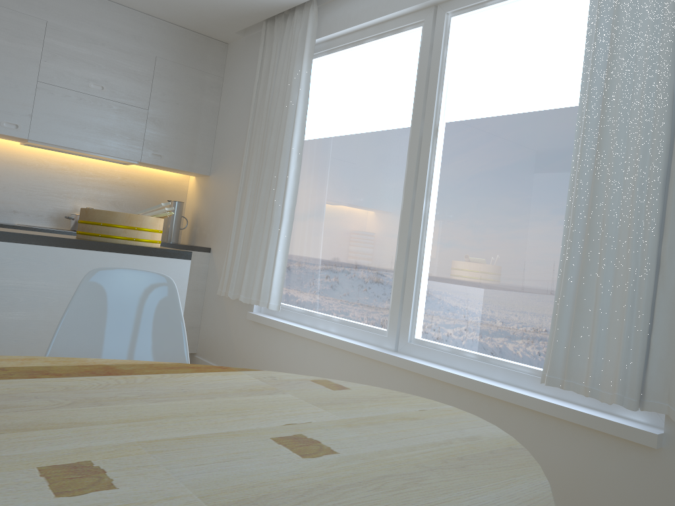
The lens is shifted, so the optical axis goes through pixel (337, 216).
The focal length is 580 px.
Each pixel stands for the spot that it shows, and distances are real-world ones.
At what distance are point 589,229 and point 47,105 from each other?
12.0 feet

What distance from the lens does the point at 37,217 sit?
4462 mm

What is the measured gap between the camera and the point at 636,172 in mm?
2106

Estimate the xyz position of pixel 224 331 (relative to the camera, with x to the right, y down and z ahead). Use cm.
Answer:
(-85, 87, 440)

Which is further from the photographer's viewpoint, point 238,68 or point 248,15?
point 238,68

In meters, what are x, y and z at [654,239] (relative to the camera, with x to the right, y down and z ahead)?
(1.10, 0.08, 2.03)

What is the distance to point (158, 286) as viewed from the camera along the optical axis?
1776mm

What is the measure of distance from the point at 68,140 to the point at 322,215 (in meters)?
1.97

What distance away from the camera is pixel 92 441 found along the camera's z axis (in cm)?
79

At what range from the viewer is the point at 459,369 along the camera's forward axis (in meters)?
2.78

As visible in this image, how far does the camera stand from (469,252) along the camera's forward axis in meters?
2.88

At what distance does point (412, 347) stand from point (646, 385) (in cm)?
124

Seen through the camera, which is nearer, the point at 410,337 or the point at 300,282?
the point at 410,337

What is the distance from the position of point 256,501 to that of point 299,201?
3408 millimetres

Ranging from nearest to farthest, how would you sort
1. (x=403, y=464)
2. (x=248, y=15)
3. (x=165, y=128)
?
1. (x=403, y=464)
2. (x=248, y=15)
3. (x=165, y=128)

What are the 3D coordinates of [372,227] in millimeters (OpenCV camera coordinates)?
(204, 67, 3440)

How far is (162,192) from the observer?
5.08 metres

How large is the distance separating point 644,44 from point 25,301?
255cm

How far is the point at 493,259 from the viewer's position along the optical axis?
2.76 meters

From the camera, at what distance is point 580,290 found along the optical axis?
7.22ft

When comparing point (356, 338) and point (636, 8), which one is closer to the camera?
point (636, 8)

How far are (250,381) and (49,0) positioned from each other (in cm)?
390

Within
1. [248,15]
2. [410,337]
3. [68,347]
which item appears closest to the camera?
[68,347]
